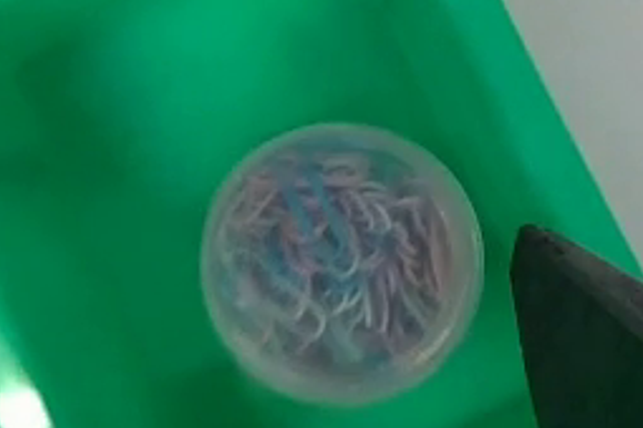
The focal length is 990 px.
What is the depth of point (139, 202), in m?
0.257
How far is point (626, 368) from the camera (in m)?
0.102
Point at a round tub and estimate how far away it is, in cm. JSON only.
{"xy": [341, 260], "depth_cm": 21.1}
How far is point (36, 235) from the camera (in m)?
0.224
